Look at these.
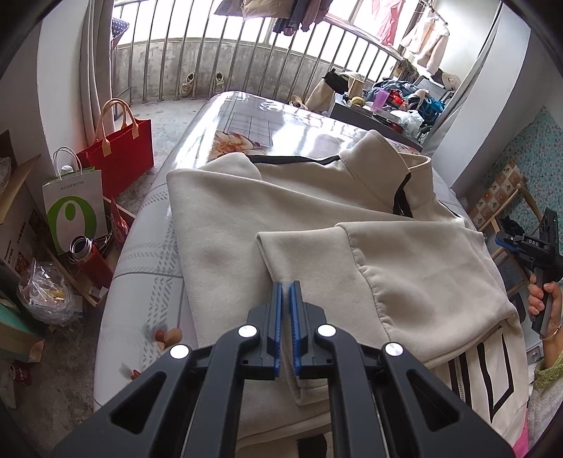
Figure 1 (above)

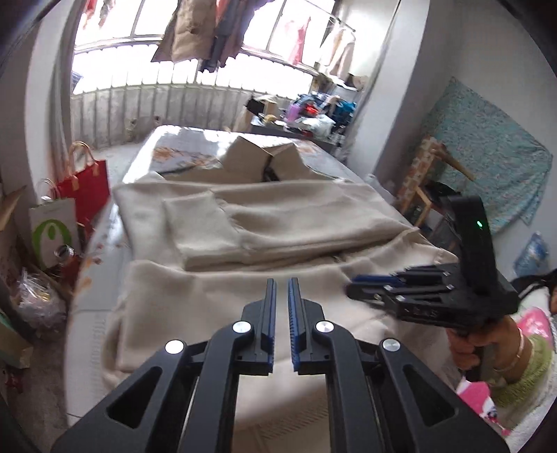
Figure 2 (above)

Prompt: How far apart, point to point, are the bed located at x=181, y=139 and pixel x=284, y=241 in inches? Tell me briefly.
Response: 18.1 inches

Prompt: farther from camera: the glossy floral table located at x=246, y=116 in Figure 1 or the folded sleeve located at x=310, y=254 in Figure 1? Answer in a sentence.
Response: That's the glossy floral table.

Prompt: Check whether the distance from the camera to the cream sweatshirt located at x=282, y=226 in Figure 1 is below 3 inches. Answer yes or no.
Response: no

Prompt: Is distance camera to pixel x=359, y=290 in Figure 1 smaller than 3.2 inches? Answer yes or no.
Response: no

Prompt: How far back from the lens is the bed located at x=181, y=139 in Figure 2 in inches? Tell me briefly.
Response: Somewhere near 19.5 inches.

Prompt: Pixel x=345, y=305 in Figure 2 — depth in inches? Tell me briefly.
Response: About 8.1 inches.

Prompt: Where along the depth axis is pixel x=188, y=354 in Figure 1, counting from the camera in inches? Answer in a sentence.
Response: The camera is 2.5 inches from pixel x=188, y=354 in Figure 1.

